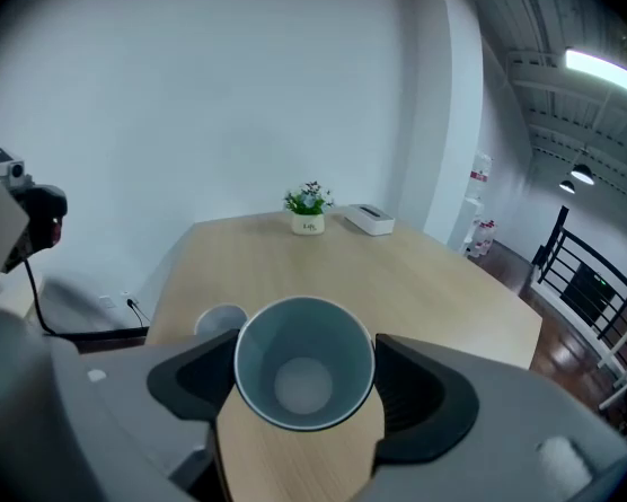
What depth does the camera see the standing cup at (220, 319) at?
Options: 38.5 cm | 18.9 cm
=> 18.9 cm
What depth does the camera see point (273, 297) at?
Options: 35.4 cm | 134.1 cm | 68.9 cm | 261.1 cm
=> 35.4 cm
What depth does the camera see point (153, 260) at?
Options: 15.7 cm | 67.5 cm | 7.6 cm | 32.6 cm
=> 67.5 cm
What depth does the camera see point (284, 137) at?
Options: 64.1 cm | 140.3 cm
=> 64.1 cm
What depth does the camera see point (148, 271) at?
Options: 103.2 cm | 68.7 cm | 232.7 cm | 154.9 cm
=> 68.7 cm
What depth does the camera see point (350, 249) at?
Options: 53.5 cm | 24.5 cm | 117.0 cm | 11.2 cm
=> 53.5 cm
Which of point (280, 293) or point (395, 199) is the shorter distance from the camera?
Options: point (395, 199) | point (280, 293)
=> point (280, 293)
